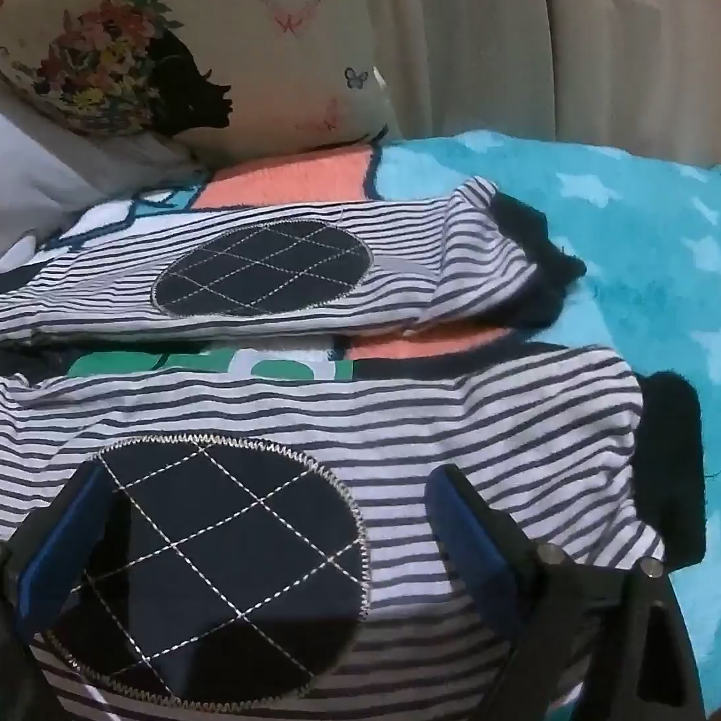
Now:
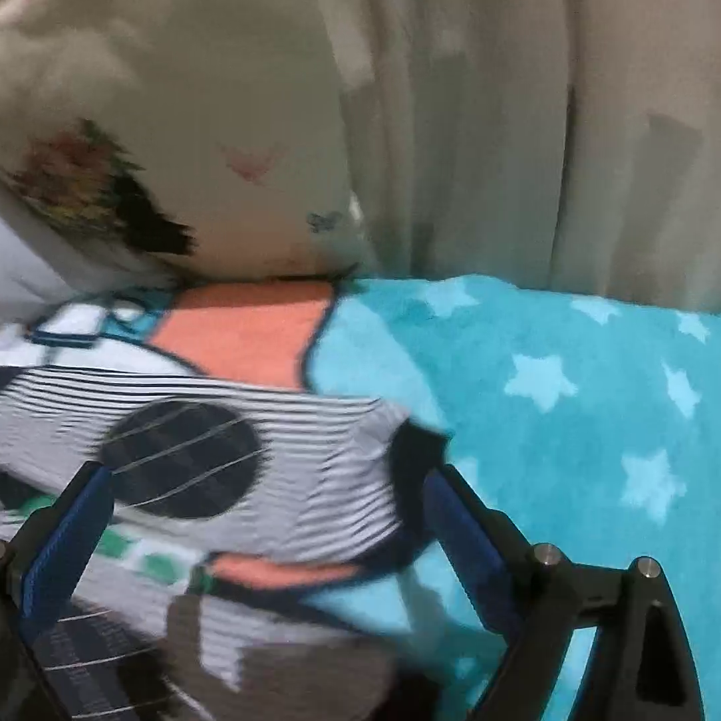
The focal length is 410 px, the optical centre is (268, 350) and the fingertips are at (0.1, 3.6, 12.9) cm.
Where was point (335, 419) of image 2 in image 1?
[426, 213]
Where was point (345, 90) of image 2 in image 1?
out of view
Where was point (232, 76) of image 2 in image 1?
out of view
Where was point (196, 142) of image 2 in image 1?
out of view
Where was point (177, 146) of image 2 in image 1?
[221, 2]
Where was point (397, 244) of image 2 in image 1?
[418, 112]
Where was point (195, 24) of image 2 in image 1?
out of view
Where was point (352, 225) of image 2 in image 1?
[379, 88]
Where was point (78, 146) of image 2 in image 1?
[118, 11]
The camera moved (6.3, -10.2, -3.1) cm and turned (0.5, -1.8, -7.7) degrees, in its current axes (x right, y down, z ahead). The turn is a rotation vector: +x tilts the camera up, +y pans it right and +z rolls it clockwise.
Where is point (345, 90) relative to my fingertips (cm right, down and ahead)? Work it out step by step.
In image 1: out of view, so can't triangulate
Estimated depth ~ 25.3 cm
Right of the camera ~ 5.7 cm
Down from the camera ~ -19.1 cm
From the fingertips = (right, down, depth) - fingertips = (5.7, -19.1, 25.3) - (0.1, 3.6, 12.9) = (5.6, -22.7, 12.4) cm
Between the fingers? no
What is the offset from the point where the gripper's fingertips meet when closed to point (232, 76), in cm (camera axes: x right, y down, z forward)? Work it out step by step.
In image 1: out of view, so can't triangulate
Estimated depth ~ 19.1 cm
Right of the camera ~ -2.0 cm
Down from the camera ~ -15.3 cm
From the fingertips = (right, down, depth) - fingertips = (-2.0, -15.3, 19.1) - (0.1, 3.6, 12.9) = (-2.1, -18.9, 6.2) cm
Between the fingers? no
